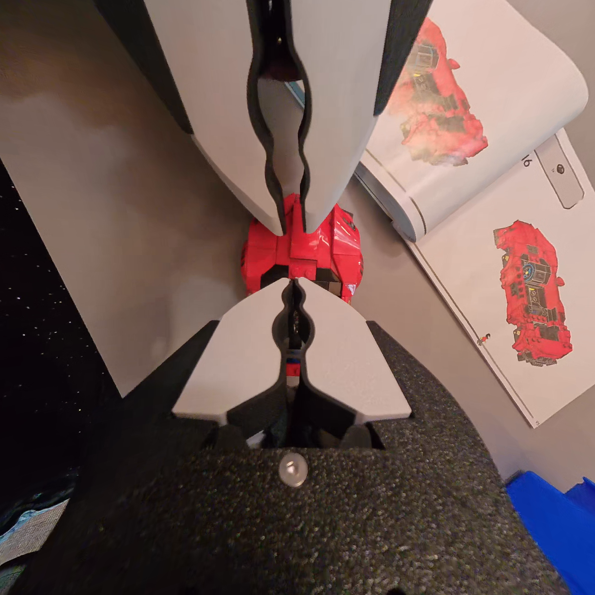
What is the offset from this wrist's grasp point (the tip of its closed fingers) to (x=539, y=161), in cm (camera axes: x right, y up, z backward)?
(16.6, 8.3, -2.4)

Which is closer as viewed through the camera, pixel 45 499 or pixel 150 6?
pixel 150 6

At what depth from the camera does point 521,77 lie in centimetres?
14.6

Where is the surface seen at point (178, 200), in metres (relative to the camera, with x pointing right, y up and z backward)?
(-0.077, 0.063, -0.161)

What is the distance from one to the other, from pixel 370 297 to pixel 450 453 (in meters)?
0.125

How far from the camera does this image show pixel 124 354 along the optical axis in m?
0.171

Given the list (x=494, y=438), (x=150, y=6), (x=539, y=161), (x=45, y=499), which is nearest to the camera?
(x=150, y=6)

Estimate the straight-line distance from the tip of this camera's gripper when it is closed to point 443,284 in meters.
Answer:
0.110

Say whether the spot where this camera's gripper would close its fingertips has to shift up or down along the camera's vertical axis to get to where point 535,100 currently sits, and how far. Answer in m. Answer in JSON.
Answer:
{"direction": "up", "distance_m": 0.106}

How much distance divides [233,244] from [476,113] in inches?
6.53

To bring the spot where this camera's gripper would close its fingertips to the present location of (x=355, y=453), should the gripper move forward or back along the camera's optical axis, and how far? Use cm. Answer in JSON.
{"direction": "back", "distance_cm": 9.2}

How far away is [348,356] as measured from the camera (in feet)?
0.264

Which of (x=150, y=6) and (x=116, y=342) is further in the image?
(x=116, y=342)

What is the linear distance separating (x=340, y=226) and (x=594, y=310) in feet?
0.674

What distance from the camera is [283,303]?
0.345ft

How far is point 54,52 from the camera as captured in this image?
14.7 centimetres

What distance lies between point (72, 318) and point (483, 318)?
0.944 ft

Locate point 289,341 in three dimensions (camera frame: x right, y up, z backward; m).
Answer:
(-0.005, -0.026, -0.147)

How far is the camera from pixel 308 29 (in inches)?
2.65

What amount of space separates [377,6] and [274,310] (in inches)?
3.67

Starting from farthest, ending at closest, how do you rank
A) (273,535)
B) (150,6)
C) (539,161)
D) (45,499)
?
(45,499) → (539,161) → (150,6) → (273,535)

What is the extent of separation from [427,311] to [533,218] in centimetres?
9.6

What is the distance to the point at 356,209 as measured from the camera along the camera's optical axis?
0.168 m

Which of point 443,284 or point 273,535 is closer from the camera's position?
point 273,535

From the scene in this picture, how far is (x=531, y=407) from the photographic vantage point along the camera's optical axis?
192 mm

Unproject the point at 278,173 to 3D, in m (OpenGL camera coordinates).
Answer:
(-0.012, 0.081, -0.162)

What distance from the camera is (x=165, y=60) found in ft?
0.237
